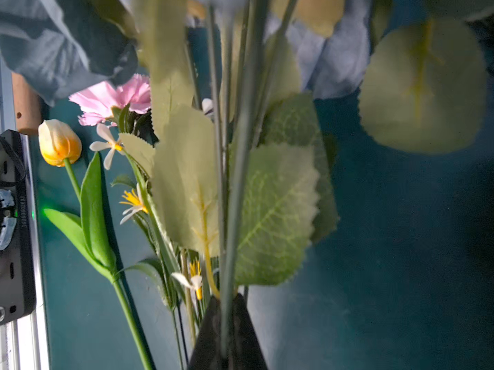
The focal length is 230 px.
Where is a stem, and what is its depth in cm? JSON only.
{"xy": [67, 163], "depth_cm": 21.9}
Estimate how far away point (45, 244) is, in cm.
24.1
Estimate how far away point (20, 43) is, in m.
0.080
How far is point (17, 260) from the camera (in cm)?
23.5
